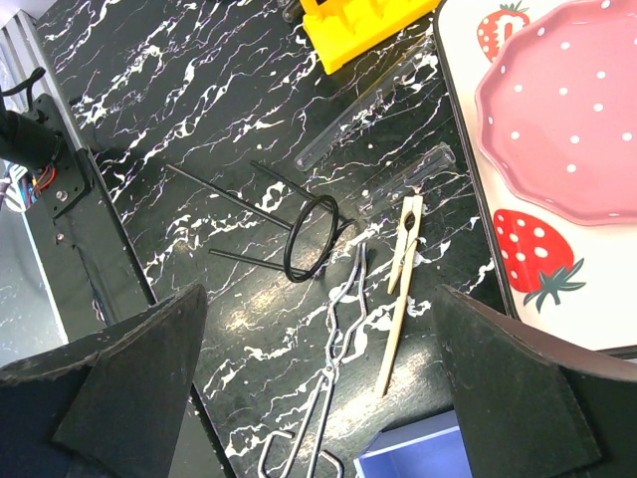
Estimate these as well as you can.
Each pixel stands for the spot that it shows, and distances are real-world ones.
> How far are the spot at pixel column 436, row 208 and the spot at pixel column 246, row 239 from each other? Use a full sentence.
distance from the spot at pixel column 436, row 208 to the spot at pixel column 246, row 239 is roughly 0.196 m
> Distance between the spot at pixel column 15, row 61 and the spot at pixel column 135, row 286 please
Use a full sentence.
The spot at pixel column 15, row 61 and the spot at pixel column 135, row 286 are 0.478 m apart.
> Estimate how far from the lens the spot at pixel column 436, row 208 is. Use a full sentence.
From the lens, the spot at pixel column 436, row 208 is about 0.354 m away.
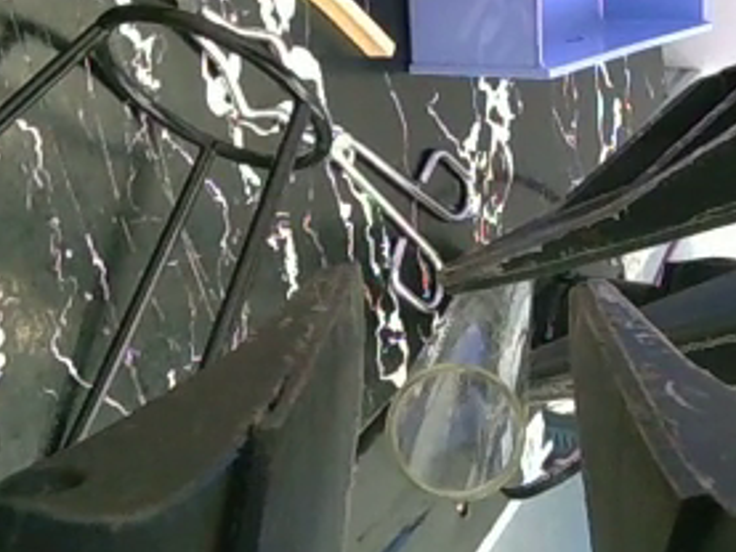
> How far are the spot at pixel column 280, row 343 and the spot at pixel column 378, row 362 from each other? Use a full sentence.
distance from the spot at pixel column 280, row 343 to the spot at pixel column 378, row 362 is roughly 0.388 m
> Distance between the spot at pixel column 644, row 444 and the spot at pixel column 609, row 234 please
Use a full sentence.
The spot at pixel column 644, row 444 and the spot at pixel column 609, row 234 are 0.094 m apart.
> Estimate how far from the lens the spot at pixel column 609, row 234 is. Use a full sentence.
From the lens, the spot at pixel column 609, row 234 is about 0.182 m away.
